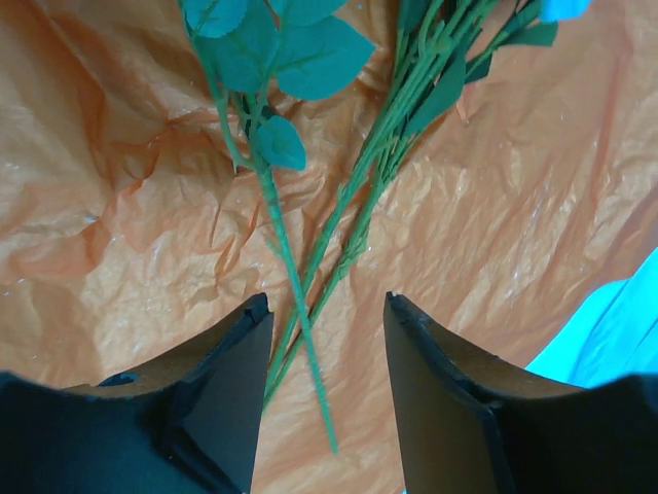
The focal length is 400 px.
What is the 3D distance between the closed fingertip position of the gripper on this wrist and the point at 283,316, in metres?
0.09

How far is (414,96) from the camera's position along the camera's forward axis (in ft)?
0.60

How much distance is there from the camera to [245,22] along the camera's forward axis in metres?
0.14

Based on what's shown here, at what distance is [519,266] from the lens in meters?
0.30

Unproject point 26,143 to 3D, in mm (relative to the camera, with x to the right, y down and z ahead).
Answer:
(-90, -32, 117)

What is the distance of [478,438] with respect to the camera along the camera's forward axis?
55mm

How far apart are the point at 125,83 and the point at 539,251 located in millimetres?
278

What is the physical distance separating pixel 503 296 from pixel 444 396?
0.863 feet

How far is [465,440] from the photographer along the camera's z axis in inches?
2.38

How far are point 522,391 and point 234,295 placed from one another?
17.7 cm

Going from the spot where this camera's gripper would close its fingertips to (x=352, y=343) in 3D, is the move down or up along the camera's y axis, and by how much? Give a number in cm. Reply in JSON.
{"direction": "down", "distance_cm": 4.3}

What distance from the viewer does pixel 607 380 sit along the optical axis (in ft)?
1.59

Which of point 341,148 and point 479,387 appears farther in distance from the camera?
point 341,148

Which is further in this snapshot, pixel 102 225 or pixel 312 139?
pixel 312 139

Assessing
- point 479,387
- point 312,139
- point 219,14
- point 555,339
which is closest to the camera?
point 479,387

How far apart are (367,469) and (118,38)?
356 millimetres

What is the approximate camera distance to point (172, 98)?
6.33 inches

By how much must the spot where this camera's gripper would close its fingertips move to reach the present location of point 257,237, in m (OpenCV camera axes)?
(-0.036, -0.025, 0.056)

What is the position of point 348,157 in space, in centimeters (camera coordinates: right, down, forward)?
(0.8, -4.7, 20.0)

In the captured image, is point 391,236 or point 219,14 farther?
point 391,236

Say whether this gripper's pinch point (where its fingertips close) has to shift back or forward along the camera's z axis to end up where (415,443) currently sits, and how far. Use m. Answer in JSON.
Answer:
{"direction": "back", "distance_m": 0.055}

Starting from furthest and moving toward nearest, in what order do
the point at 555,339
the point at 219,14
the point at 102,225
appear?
the point at 555,339
the point at 102,225
the point at 219,14

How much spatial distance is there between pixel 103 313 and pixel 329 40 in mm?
159

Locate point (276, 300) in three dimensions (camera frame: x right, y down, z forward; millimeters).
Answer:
(-32, 26, 231)

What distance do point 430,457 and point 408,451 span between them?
1.00 inches

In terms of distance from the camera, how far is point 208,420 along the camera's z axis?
7.3cm

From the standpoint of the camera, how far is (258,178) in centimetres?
17.8
